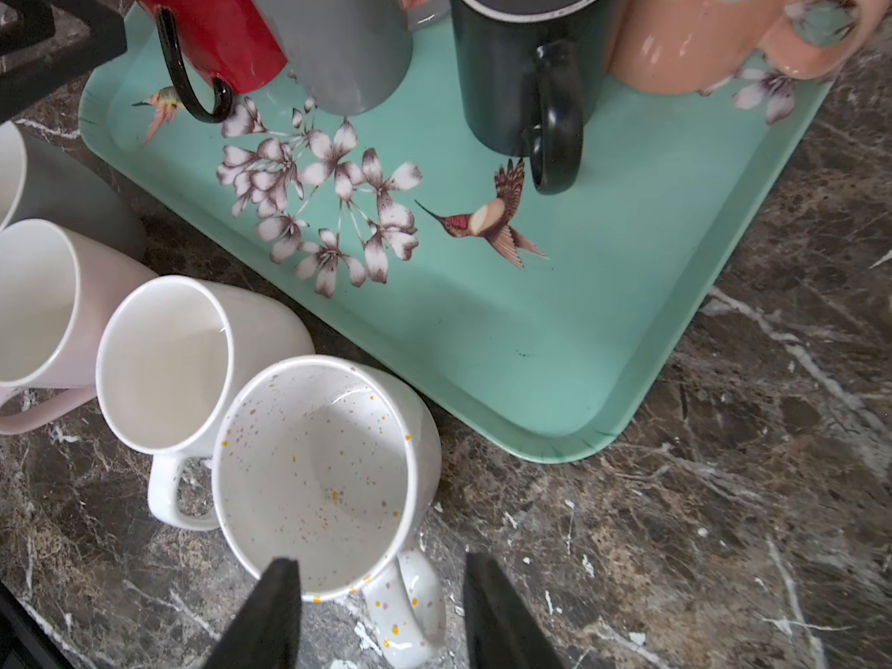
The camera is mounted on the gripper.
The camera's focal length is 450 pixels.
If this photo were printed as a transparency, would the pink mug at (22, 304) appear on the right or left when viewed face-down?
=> right
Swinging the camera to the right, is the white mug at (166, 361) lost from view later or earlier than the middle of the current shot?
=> earlier
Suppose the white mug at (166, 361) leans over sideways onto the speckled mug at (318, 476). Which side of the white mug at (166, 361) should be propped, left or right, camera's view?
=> right
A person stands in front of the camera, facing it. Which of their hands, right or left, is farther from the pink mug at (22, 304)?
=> left
